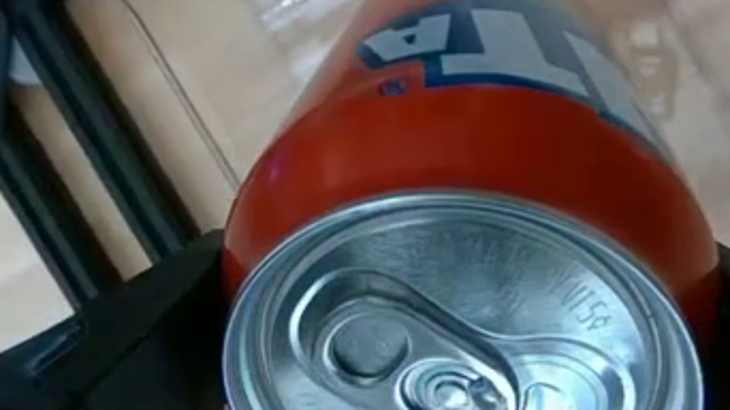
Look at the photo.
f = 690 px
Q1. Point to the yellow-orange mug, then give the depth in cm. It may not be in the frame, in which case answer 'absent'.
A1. absent

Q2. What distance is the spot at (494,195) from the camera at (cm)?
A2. 6.9

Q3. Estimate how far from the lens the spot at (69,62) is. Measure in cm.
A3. 31.6

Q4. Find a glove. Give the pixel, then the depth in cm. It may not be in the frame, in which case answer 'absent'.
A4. absent

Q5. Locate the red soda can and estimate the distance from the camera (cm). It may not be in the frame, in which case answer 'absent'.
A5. (474,120), 7.4 cm

